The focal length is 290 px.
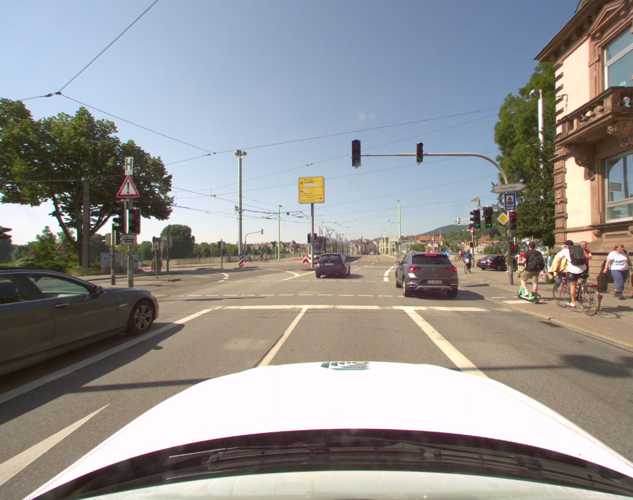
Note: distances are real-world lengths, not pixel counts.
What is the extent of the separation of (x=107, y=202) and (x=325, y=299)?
30581mm

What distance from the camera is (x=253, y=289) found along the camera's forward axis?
12.8 m

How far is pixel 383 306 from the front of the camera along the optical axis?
26.7ft

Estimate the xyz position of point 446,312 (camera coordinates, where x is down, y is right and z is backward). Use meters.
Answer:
(1.56, 3.33, -7.25)

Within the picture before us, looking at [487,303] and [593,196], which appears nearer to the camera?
[487,303]

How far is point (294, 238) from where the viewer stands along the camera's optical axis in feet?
83.3

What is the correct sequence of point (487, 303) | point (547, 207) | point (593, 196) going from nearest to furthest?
point (487, 303) < point (593, 196) < point (547, 207)

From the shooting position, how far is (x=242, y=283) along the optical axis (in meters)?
15.4

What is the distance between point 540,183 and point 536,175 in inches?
47.4

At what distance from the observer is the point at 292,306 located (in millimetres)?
8504

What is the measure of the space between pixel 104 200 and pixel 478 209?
102 feet

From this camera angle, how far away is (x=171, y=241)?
28360mm

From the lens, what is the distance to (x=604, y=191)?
963 centimetres

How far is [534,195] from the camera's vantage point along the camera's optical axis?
17.3m

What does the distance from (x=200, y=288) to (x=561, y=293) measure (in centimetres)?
1358

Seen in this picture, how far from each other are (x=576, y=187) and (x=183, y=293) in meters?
16.3

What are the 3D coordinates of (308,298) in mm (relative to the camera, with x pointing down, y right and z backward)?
(1592, -231, -9852)

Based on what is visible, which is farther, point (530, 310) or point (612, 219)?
point (612, 219)

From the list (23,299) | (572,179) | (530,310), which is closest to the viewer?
(23,299)

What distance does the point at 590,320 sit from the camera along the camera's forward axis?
590 centimetres

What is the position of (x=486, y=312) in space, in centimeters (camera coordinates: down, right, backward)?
(156, 431, -713)

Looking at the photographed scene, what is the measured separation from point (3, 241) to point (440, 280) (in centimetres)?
2167

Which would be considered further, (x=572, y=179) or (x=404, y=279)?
(x=572, y=179)
